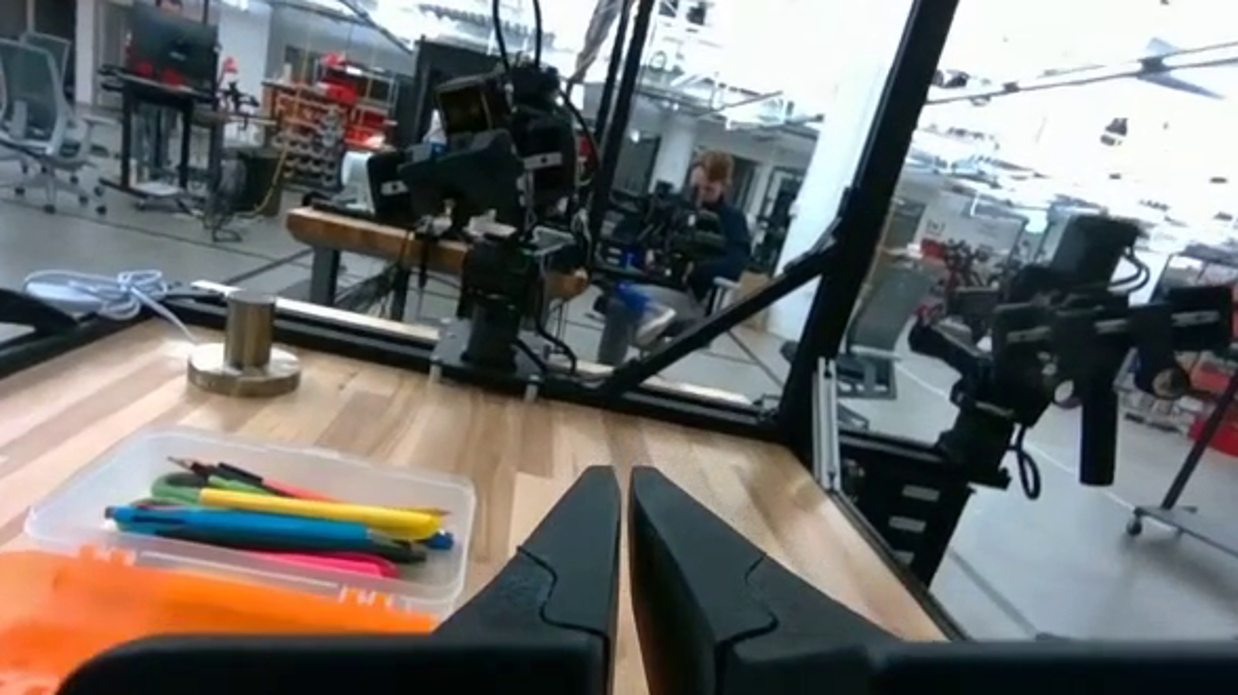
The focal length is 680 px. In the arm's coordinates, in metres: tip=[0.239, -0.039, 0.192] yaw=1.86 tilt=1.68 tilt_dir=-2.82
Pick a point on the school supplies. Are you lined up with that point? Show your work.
School supplies: at (291, 523)
Spot straight below the gripper: below the picture
Gap right in the picture ~ -0.140 m
Gap up in the picture ~ 0.264 m
Picture right, in the arm's axes = (cos(yaw), sin(yaw)) = (cos(1.86), sin(1.86)) = (-0.285, 0.958)
Picture up, in the arm's axes = (-sin(yaw), cos(yaw)) = (-0.958, -0.285)
Move = gap right * picture right + gap up * picture up = -0.140 * (-0.285, 0.958) + 0.264 * (-0.958, -0.285) = (-0.213, -0.209) m
Goal = tip + move = (0.239, -0.039) + (-0.213, -0.209) = (0.026, -0.248) m
Length of the move = sqrt((-0.213)**2 + (-0.209)**2) = 0.298 m
Lined up (within 0.02 m)? 0.298 >= 0.02, so no
